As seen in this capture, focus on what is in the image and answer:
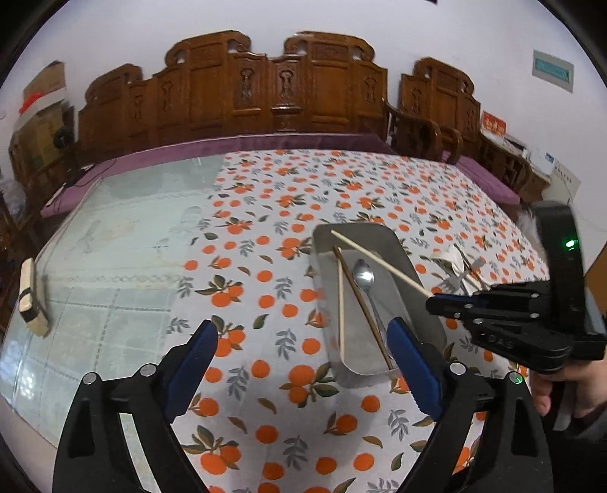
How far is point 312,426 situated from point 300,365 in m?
0.070

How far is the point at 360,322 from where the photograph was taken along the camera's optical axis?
27.4 cm

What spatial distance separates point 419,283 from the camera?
0.263 metres

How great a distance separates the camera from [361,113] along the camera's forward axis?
114.1 centimetres

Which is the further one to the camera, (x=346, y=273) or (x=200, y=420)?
(x=346, y=273)

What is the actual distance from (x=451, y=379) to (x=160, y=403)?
10.5 centimetres

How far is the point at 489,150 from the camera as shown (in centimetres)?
110.8

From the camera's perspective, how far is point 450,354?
9.50 inches

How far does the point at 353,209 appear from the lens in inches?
17.58

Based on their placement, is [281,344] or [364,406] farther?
[281,344]

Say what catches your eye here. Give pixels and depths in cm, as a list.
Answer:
- tray (393, 250): 32.1 cm

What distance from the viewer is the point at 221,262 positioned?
336mm

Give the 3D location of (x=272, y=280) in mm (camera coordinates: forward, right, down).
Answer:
(317, -42, 31)

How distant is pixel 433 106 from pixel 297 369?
1.660 metres

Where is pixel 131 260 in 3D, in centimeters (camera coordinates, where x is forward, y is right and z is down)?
(33.4, -30.6, 0.5)

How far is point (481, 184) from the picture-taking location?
870 millimetres

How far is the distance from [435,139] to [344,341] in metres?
0.881

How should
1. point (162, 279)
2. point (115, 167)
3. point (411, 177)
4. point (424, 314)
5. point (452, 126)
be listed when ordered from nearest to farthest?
point (424, 314) < point (162, 279) < point (411, 177) < point (115, 167) < point (452, 126)
